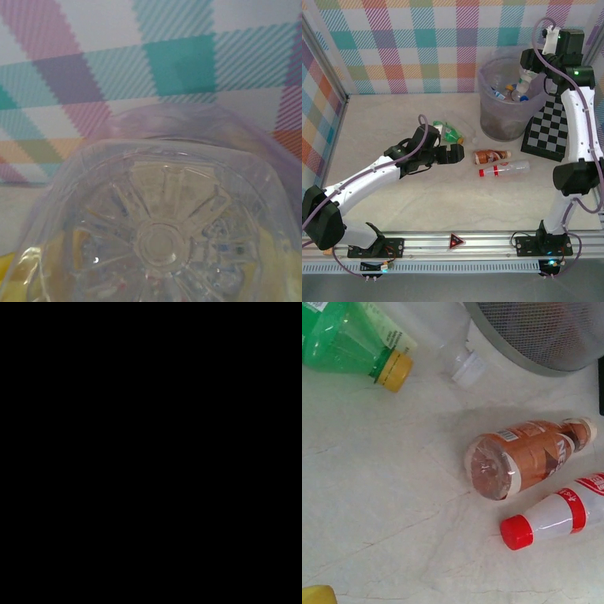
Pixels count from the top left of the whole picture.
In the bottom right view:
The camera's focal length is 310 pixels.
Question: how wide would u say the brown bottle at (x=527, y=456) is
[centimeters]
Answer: 5.3 cm.

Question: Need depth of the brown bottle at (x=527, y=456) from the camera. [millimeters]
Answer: 247 mm.

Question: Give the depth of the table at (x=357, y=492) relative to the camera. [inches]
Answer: 9.5 in.

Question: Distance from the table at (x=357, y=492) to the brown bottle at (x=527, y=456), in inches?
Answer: 5.3 in.

